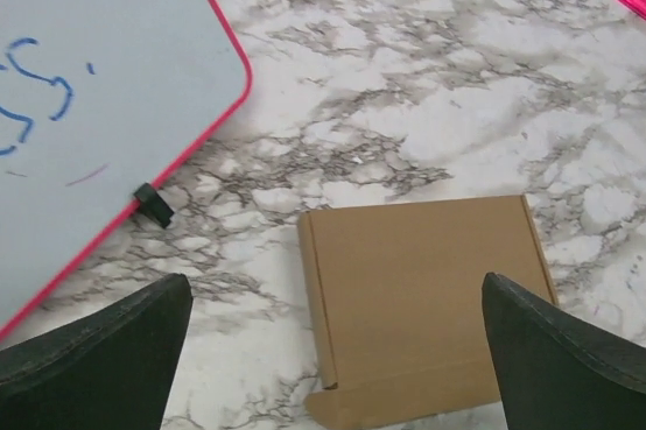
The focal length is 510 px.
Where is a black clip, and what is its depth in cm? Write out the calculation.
Pixel: (153, 208)
Opposite edges: (136, 190), (169, 223)
Size in the image = √((169 − 136)² + (223 − 190)²) = 47 px
Real size ≈ 3.2 cm
Depth = focal length × real size ÷ size in the image = 510 × 3.2 ÷ 47 = 34.7 cm
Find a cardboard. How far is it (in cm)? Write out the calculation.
Pixel: (400, 260)
Opposite edges: (420, 203), (435, 413)
Size in the image = √((435 − 420)² + (413 − 203)²) = 211 px
Real size ≈ 16.0 cm
Depth = focal length × real size ÷ size in the image = 510 × 16.0 ÷ 211 = 38.7 cm
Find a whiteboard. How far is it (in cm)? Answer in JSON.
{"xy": [54, 63], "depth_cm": 30.0}
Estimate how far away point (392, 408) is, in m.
0.350
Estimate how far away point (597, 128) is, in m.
0.549
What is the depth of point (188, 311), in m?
0.151
